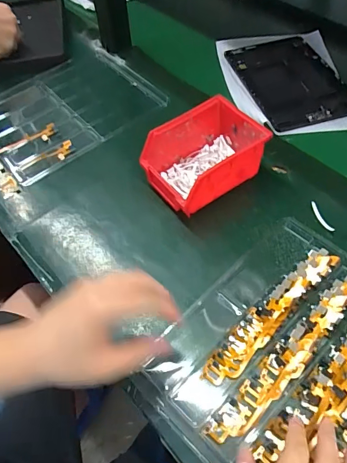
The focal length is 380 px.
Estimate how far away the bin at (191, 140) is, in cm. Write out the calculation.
Opposite edges: (151, 187), (256, 121)
Actual span ≈ 16.5 cm
Apparent span = √((256 − 151)² + (187 − 121)²) = 124 px
Depth = focal length × actual span ÷ apparent span = 380 × 16.5 ÷ 124 = 50.6 cm
